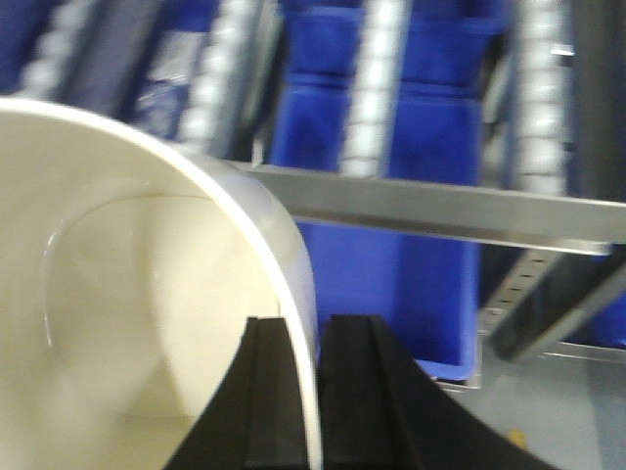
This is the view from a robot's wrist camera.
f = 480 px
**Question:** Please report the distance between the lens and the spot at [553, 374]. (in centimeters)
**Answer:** 109.4

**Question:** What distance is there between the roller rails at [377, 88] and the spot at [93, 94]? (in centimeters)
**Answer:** 28.1

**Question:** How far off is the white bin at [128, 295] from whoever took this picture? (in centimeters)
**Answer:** 17.4

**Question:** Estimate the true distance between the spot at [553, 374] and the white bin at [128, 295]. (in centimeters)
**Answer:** 114.7

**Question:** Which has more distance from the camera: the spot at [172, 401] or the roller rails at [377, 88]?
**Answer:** roller rails at [377, 88]

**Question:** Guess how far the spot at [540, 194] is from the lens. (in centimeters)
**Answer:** 41.4

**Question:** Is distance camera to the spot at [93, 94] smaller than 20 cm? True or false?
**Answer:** false

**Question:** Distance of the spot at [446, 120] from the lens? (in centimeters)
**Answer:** 95.1

